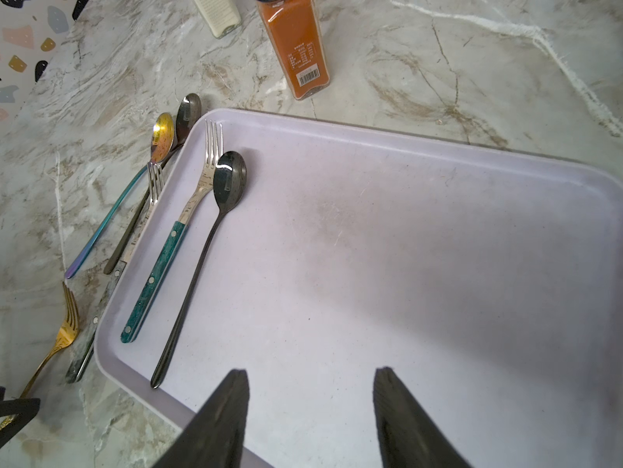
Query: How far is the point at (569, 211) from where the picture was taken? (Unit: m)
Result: 0.185m, roughly.
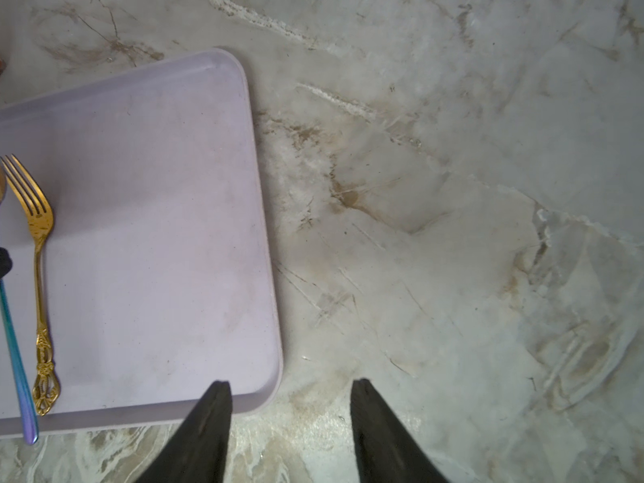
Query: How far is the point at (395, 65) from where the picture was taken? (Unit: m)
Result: 0.219m, roughly.
